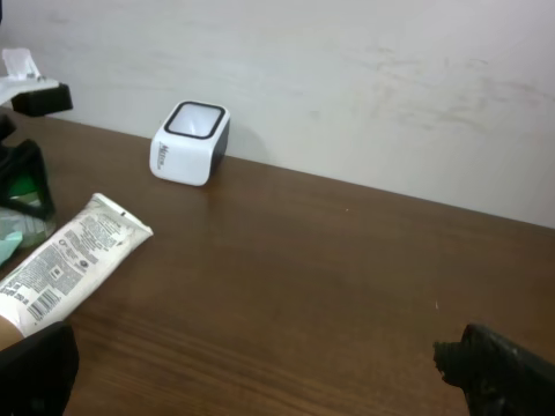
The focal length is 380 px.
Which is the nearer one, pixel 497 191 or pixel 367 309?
pixel 367 309

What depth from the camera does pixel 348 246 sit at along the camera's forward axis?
18.07 inches

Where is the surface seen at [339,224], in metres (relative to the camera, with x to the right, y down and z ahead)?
(0.081, 0.022, 0.501)

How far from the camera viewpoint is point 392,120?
22.19 inches

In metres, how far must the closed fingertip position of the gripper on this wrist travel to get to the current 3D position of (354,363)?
0.240

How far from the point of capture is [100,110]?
666 mm

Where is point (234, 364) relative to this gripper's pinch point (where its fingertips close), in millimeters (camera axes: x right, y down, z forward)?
(-29, 86, 192)

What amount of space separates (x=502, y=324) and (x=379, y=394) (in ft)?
0.571

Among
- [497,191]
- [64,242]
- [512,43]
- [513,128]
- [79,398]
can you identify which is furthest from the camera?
[497,191]

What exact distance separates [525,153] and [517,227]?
0.111 meters

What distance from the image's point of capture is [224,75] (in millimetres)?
589

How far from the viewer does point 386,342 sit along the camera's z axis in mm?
332

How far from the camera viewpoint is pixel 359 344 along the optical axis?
0.325 meters

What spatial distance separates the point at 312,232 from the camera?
47.4 cm

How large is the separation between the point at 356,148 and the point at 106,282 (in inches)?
16.28

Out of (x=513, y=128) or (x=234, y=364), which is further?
(x=513, y=128)

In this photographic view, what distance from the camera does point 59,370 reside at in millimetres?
85

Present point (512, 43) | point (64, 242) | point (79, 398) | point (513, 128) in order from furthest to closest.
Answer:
point (513, 128) > point (512, 43) > point (64, 242) > point (79, 398)

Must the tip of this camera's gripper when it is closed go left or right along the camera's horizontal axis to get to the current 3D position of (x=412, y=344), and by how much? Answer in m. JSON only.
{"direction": "right", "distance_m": 0.122}

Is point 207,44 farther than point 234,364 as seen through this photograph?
Yes

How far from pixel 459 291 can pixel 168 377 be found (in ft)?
1.029

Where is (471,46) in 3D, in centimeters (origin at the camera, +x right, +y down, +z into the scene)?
(25.3, -21.1, 49.7)

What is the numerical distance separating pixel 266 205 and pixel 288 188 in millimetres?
68

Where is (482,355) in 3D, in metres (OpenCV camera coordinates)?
(0.045, 0.032, 0.083)

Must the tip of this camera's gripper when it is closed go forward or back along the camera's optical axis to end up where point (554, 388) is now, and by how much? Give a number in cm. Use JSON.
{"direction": "back", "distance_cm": 3.0}

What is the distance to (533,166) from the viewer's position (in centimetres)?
55.1

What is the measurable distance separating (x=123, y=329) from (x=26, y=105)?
0.714 feet
